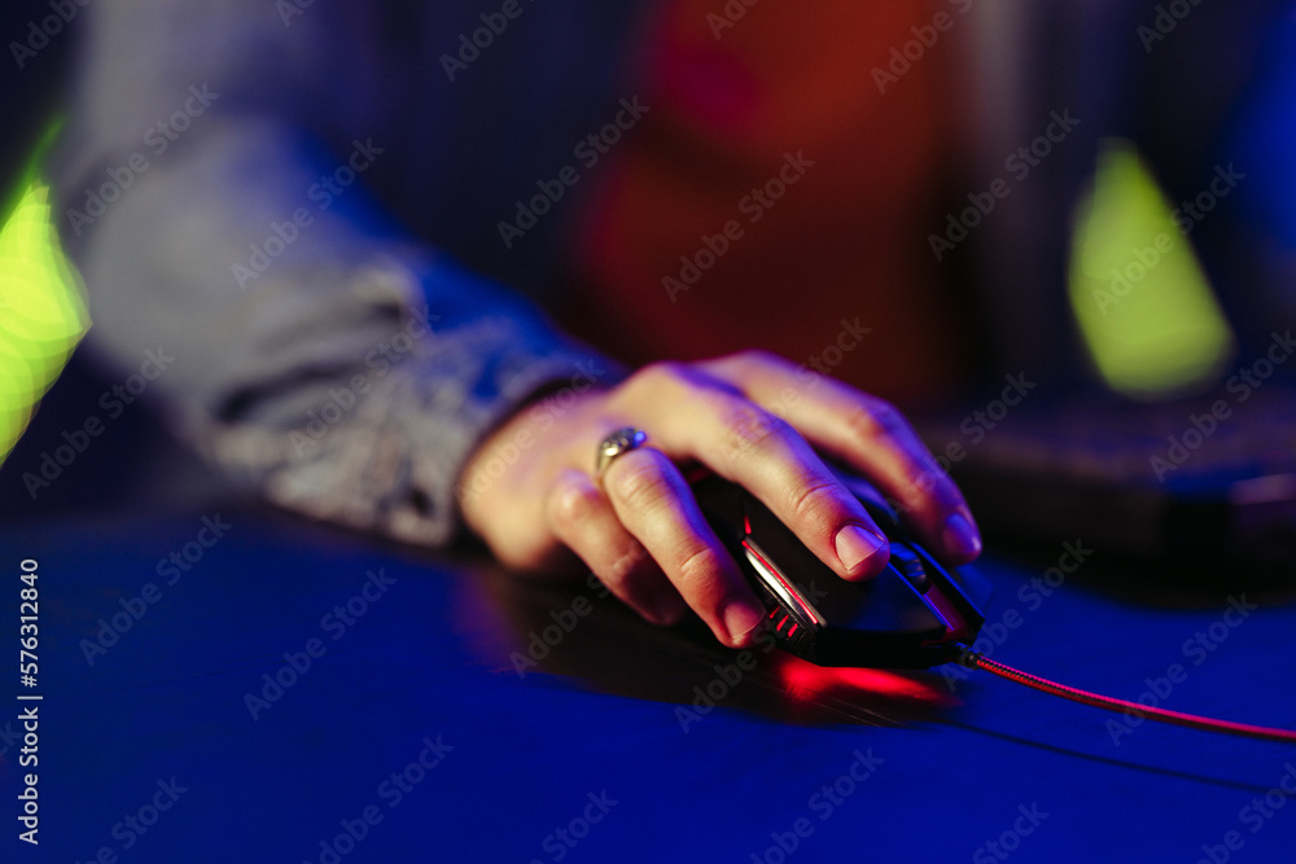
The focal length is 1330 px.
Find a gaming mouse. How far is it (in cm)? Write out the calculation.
Pixel: (844, 606)
Edge pixels: (694, 492), (971, 640)
Size in the image = √((971 - 694)² + (640 - 492)²) = 314 px
Physical size ≈ 9.5 cm
Depth = focal length × physical size / size in the image = 1330 × 9.5 / 314 = 40.2 cm
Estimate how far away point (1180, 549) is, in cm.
47.0
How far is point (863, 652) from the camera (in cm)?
39.4
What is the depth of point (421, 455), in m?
0.573
